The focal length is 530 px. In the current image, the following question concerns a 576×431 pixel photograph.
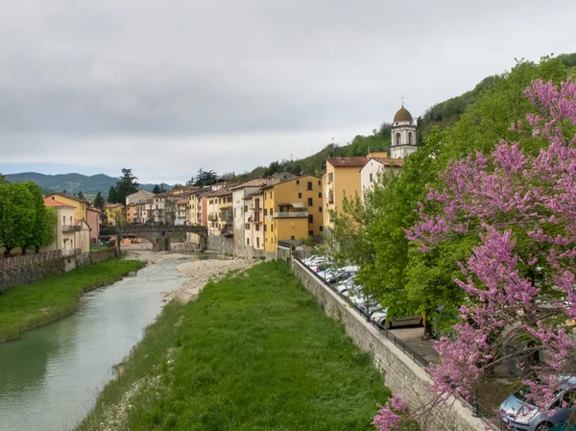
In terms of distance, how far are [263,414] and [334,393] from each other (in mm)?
2343

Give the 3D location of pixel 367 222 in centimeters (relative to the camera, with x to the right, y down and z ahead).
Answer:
(361, 31, 2414)

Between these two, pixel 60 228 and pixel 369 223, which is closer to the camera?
pixel 369 223

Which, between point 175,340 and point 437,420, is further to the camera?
point 175,340

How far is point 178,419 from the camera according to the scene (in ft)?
50.4

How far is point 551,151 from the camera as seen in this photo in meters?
6.49

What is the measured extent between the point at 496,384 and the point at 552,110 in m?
9.16

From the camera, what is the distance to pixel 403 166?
18.7 metres

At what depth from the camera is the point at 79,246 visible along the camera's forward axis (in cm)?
6028

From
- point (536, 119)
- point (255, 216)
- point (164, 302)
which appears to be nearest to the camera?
point (536, 119)

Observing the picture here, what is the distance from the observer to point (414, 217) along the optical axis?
685 inches

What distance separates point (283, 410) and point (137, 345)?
1311 centimetres

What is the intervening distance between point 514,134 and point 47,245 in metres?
48.7

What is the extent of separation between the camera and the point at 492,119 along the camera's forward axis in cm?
1589

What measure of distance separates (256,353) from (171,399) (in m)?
4.68

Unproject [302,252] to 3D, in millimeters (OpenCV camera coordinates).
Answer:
(1358, 3417, 48312)

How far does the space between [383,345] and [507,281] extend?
34.3 ft

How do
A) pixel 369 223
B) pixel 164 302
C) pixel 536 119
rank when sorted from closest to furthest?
1. pixel 536 119
2. pixel 369 223
3. pixel 164 302

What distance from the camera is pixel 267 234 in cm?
6125

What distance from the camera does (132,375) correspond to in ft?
67.3

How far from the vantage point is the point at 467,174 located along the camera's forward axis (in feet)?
26.2

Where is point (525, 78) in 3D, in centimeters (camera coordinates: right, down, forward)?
(708, -409, 1577)
